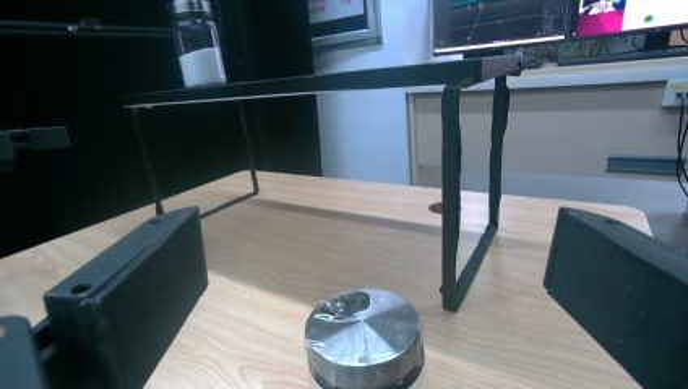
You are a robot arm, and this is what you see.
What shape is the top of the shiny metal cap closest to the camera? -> The top of the cap is round.
Where along the depth axis is the silver lid at (364, 326), counting from the camera? -> around 5.9 inches
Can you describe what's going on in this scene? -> A dark gripper is reaching over a light wood-grain table, with a metal-capped container between its jaws. Beyond it stands a black raised shelf holding a clear jar with something white inside. Computer screens and a pale wall are visible in the background.
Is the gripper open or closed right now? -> The gripper is open, with its two jaws spread wide apart.
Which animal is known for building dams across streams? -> Beavers are known for building dams across streams.
